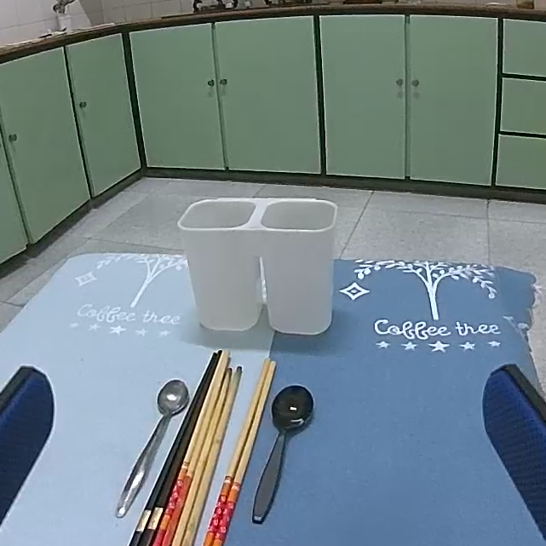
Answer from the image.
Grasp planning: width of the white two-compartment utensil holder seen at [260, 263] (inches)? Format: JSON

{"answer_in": 5.7}

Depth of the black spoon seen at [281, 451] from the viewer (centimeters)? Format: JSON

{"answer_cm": 38.8}

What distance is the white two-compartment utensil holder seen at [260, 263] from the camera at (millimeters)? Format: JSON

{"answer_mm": 518}

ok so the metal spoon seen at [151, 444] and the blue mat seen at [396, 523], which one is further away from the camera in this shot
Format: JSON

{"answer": "metal spoon"}

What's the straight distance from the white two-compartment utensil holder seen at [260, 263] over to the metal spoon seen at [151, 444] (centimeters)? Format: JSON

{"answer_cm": 20.6}

